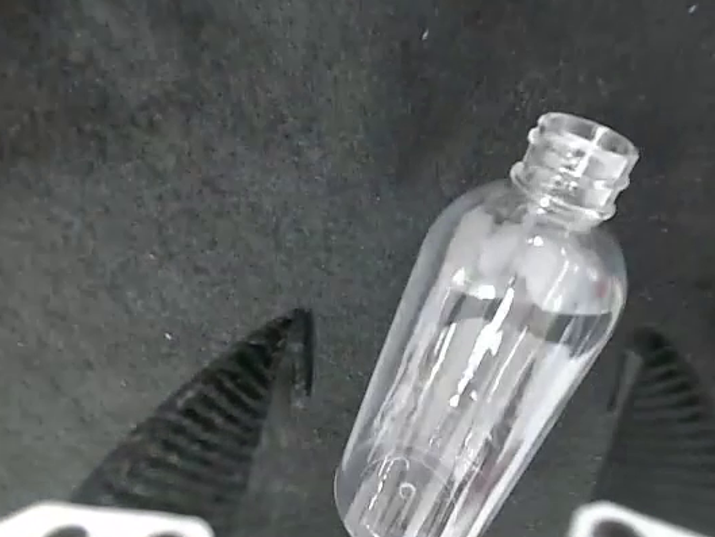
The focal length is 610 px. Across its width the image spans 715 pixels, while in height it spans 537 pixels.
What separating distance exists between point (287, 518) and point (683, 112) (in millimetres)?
171

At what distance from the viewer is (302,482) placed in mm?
201

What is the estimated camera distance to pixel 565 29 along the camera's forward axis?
0.118 m

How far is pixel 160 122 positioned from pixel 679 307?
13.1 centimetres

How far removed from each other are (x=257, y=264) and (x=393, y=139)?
0.159 feet

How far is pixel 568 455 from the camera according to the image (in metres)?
0.182

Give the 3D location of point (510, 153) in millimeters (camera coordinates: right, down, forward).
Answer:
(33, -25, 133)

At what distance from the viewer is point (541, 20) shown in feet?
0.386

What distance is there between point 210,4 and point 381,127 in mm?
42

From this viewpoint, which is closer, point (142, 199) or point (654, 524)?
point (654, 524)

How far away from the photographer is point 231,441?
0.323ft

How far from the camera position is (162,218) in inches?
5.94

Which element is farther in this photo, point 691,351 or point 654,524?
point 691,351

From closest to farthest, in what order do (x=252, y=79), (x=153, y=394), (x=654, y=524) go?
(x=654, y=524), (x=252, y=79), (x=153, y=394)

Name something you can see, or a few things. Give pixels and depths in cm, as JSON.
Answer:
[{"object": "counter", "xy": [146, 92], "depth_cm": 13.3}]

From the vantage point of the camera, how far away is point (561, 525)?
20.1 cm

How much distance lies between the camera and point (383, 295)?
15.6 centimetres

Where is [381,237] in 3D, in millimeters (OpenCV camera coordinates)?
(6, -7, 147)
